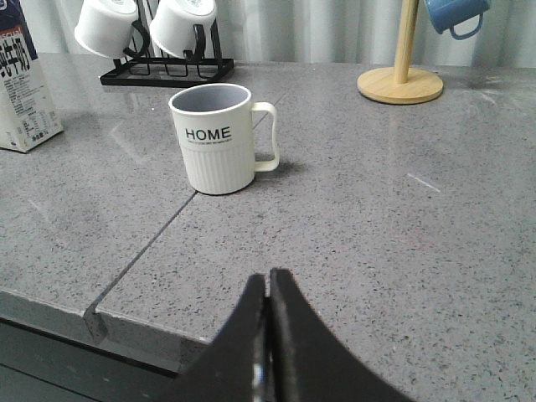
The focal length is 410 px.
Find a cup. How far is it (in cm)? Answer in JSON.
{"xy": [213, 121], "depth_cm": 37.6}
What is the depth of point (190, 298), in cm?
31.6
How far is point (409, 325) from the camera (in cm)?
28.1
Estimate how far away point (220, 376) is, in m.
0.068
